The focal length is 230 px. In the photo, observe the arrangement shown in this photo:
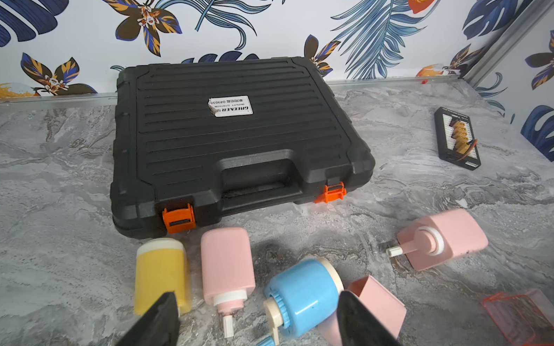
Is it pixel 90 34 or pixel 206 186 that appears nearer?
pixel 206 186

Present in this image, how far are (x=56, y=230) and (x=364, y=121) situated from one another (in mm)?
568

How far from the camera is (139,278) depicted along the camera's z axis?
215 mm

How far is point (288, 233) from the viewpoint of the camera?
0.354 m

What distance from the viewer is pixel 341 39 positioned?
0.538 m

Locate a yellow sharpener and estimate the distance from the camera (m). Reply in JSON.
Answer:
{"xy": [160, 279], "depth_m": 0.214}

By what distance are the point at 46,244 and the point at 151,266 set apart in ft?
0.609

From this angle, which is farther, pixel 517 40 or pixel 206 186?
pixel 517 40

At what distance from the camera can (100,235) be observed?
29.8cm

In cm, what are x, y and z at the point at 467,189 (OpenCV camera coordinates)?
(35.5, 2.9, 47.1)

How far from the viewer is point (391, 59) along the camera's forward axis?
62.8 centimetres

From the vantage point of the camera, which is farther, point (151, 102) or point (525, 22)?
point (525, 22)

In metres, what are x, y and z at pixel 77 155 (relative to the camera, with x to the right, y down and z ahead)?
(-0.322, -0.027, 0.352)

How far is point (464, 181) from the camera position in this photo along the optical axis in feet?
1.580

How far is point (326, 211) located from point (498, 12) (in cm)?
65.8

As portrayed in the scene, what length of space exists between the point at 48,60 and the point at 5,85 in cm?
9.9

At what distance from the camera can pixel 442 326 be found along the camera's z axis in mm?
327

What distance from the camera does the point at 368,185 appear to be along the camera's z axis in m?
0.433

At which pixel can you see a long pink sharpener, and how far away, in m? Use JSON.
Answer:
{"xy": [225, 261], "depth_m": 0.241}
